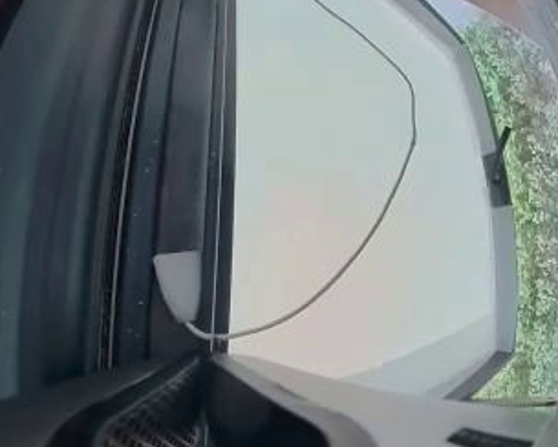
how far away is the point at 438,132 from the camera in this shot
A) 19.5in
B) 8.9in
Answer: A) 19.5in
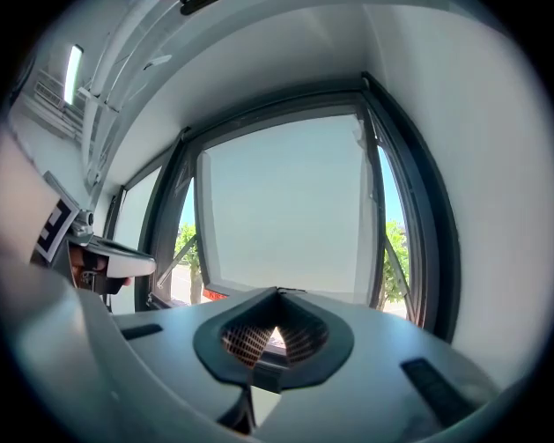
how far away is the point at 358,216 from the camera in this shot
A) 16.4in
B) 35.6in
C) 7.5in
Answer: A) 16.4in
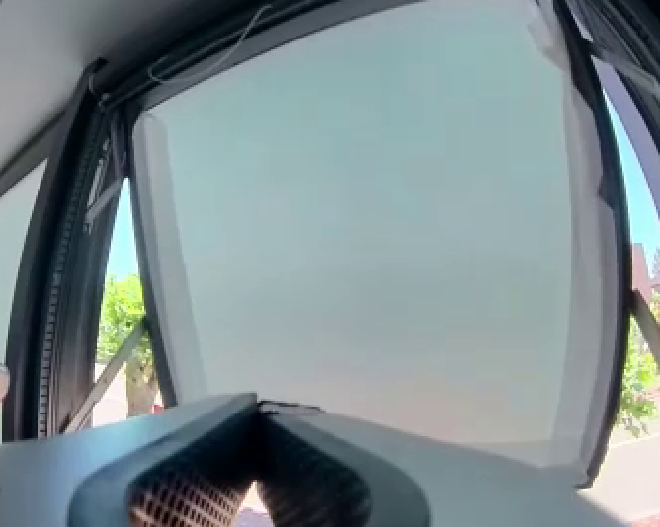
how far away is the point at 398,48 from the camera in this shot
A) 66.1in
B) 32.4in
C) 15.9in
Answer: C) 15.9in
